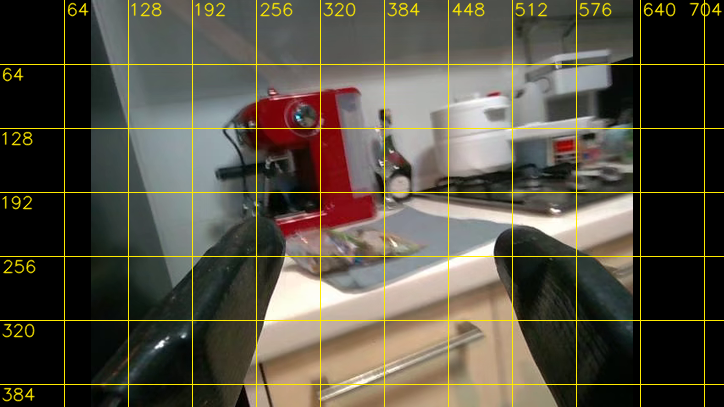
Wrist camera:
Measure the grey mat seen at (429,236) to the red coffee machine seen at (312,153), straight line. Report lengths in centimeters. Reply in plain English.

The estimated distance from the red coffee machine seen at (312,153) to the grey mat seen at (429,236) is 31.1 centimetres.

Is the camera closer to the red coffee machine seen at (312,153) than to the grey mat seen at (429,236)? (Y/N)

N

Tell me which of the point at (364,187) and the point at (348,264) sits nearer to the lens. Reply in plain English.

Of the point at (364,187) and the point at (348,264), the one in front from the camera's view is the point at (348,264).

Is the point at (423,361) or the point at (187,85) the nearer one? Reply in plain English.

For the point at (423,361) versus the point at (187,85), closer to the camera is the point at (423,361).

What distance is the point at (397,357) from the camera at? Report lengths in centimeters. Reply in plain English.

In this image, the depth of the point at (397,357) is roughly 36.8 centimetres.

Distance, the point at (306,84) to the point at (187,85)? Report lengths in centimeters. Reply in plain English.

distance from the point at (306,84) to the point at (187,85) is roughly 27.5 centimetres

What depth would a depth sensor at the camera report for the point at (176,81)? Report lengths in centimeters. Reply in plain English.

The point at (176,81) has a depth from the camera of 79.3 centimetres.

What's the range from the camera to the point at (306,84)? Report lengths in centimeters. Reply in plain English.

The point at (306,84) sits 84.4 centimetres from the camera.

